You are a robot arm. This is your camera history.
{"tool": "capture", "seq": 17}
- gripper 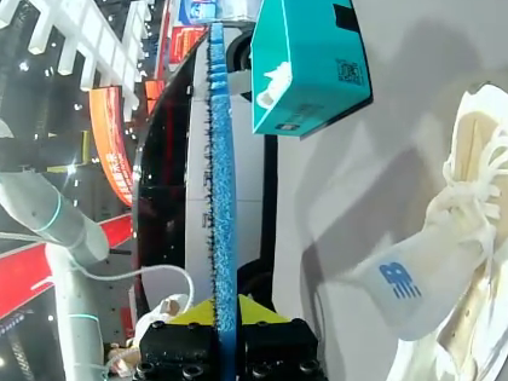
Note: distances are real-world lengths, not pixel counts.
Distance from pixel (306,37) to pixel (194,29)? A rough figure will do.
Pixel (306,37) lies at a distance from pixel (194,29) of about 6.6 metres.
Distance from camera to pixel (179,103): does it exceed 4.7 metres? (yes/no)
No
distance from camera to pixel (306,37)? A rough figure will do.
From where the picture was taken, pixel (306,37) is about 0.4 metres away.
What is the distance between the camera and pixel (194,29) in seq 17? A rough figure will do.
The camera sees pixel (194,29) in seq 17 at a depth of 5.5 metres.
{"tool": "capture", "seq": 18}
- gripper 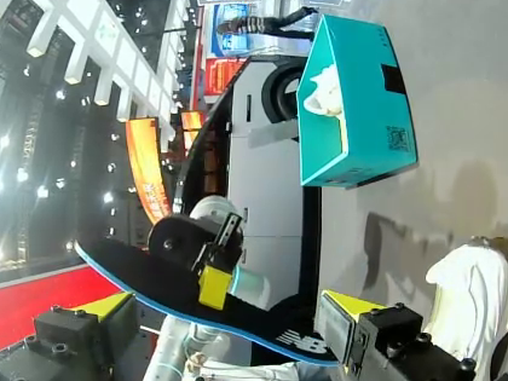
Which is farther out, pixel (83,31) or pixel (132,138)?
Of the pair pixel (83,31) and pixel (132,138), the one farther out is pixel (132,138).
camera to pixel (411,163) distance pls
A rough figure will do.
From the lens, pixel (411,163) is about 0.4 metres away.
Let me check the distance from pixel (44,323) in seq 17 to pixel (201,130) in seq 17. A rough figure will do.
The actual distance between pixel (44,323) in seq 17 and pixel (201,130) in seq 17 is close to 5.4 metres.
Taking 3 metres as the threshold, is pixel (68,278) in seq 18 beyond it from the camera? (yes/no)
Yes
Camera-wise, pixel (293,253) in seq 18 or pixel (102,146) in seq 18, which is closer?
Comparing pixel (293,253) in seq 18 and pixel (102,146) in seq 18, the smaller distance from the camera belongs to pixel (293,253) in seq 18.
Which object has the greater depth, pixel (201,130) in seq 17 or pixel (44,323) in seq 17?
As for pixel (201,130) in seq 17 and pixel (44,323) in seq 17, the farther away is pixel (44,323) in seq 17.
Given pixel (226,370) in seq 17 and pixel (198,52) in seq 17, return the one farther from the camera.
Measured from the camera, the farther of pixel (226,370) in seq 17 and pixel (198,52) in seq 17 is pixel (198,52) in seq 17.
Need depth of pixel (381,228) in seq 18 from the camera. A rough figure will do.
Pixel (381,228) in seq 18 appears at a camera distance of 0.5 metres.
